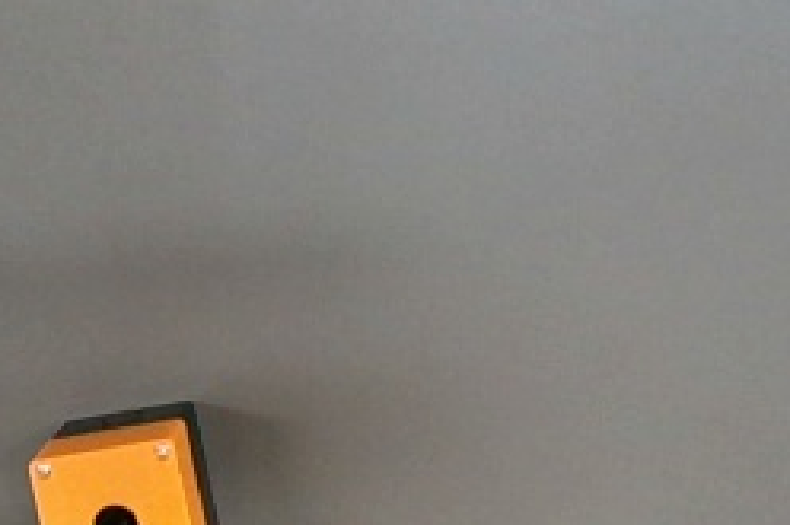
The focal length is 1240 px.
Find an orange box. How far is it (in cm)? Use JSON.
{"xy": [122, 491], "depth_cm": 59.0}
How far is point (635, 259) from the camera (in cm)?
63.8
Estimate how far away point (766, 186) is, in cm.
63.3
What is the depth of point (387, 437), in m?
0.651
